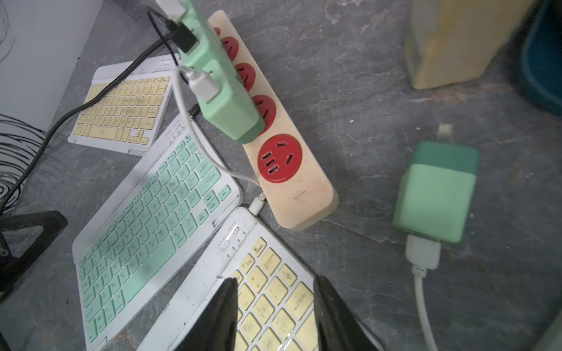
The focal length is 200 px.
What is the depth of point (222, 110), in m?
0.12
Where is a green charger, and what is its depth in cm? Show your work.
Pixel: (438, 182)
Edges: (424, 235), (447, 143)
Span in the image = sqrt((447 - 424)^2 + (235 - 143)^2) = 95 px
Actual span ≈ 4.5 cm
Distance = focal length * actual span / span in the image = 200 * 4.5 / 95 = 9.5 cm
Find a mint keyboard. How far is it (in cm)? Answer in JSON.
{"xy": [155, 222], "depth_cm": 22.5}
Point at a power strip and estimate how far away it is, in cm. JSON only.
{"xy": [301, 194], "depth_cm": 13.8}
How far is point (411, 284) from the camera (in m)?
0.12
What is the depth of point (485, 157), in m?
0.12
